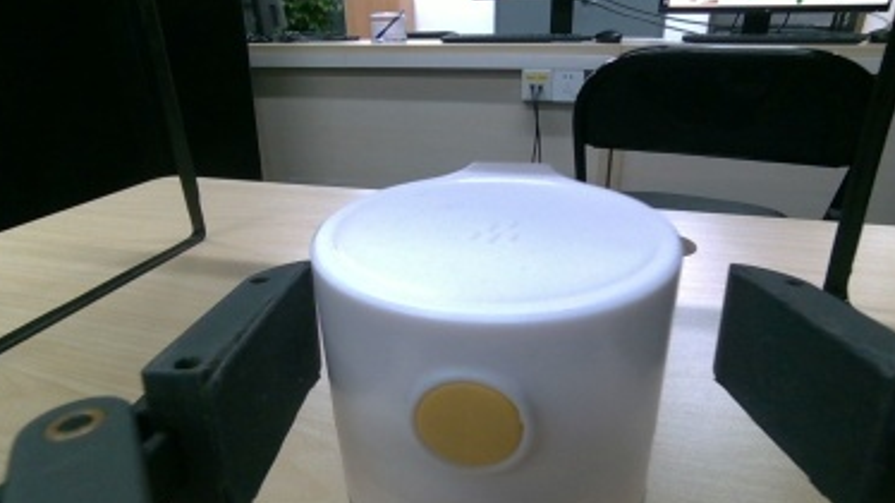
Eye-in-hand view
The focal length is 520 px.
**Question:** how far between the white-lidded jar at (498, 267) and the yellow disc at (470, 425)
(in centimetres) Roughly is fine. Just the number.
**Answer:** 2

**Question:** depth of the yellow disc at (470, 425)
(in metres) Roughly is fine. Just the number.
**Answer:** 0.07

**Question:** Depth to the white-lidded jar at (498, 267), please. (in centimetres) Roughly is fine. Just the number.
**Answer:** 7

